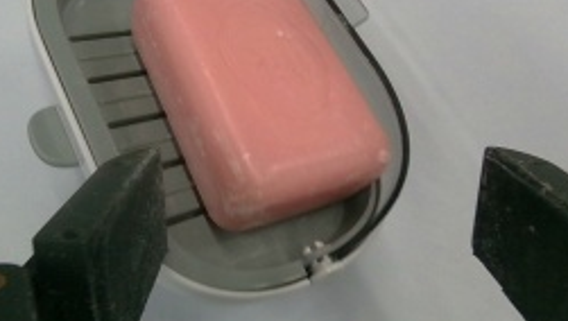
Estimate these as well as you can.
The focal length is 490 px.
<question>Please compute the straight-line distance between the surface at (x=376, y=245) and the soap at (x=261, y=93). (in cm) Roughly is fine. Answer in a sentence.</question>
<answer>Taking depth into account, the surface at (x=376, y=245) and the soap at (x=261, y=93) are 7 cm apart.</answer>
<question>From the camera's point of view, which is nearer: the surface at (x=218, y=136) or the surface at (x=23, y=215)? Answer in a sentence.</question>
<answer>Of the two, the surface at (x=218, y=136) and the surface at (x=23, y=215), the one nearest the camera is the surface at (x=218, y=136).</answer>
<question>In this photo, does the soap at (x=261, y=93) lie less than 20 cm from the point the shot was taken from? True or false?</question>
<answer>true</answer>
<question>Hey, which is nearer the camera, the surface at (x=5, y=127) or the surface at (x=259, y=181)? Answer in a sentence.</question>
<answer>Of the two, the surface at (x=5, y=127) and the surface at (x=259, y=181), the one nearest the camera is the surface at (x=259, y=181).</answer>
